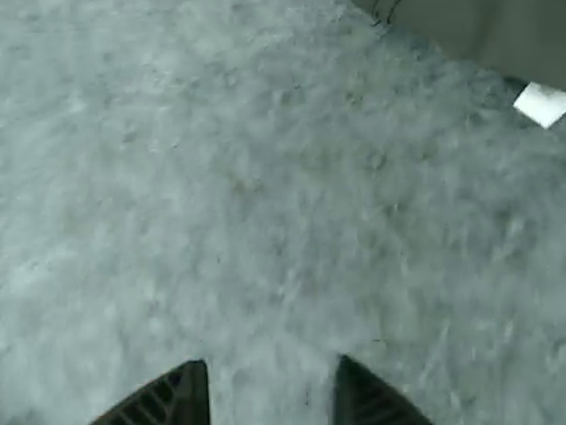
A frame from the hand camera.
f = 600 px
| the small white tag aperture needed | 1.7 cm |
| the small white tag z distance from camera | 22.2 cm |
